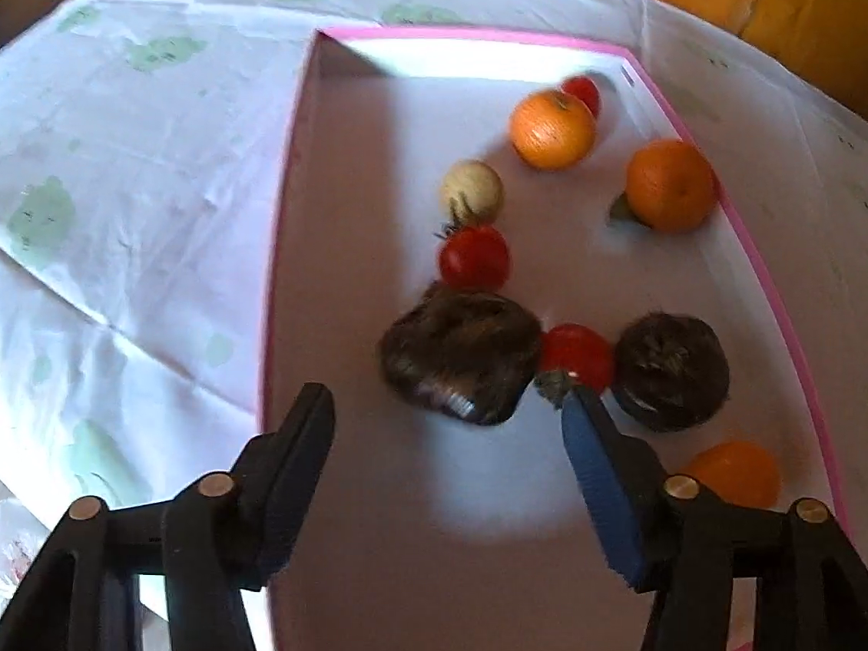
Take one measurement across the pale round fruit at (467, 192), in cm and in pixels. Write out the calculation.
True span ≈ 2.4 cm
Edge pixels: (439, 196), (503, 189)
Span in pixels = sqrt((503 - 439)^2 + (196 - 189)^2) = 64 px
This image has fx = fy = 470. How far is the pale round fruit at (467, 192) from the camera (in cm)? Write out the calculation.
Depth = focal length * true span / span in pixels = 470 * 2.4 / 64 = 17.6 cm
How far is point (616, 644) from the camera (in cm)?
10.7
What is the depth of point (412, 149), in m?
0.214
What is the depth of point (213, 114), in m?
0.224
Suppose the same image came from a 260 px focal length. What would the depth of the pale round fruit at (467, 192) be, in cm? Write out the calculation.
Depth = focal length * true span / span in pixels = 260 * 2.4 / 64 = 9.8 cm
